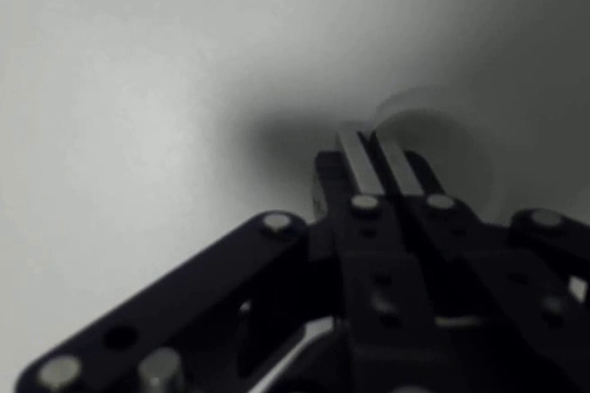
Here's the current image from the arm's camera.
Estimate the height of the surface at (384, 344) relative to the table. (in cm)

Measured up from the table, the surface at (384, 344) is at 9.4 cm.

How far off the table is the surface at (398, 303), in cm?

Relative to the table, the height of the surface at (398, 303) is 8.5 cm.

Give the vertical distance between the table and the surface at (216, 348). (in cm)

Relative to the table, the height of the surface at (216, 348) is 7.9 cm.

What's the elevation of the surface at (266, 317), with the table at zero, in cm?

Relative to the table, the height of the surface at (266, 317) is 6.7 cm.

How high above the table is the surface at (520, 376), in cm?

Measured up from the table, the surface at (520, 376) is at 9.1 cm.

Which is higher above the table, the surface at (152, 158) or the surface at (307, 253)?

The one that's higher is the surface at (307, 253).

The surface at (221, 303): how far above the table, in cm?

Relative to the table, the height of the surface at (221, 303) is 7.8 cm.

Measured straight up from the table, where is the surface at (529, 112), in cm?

Measured up from the table, the surface at (529, 112) is at 0.0 cm.

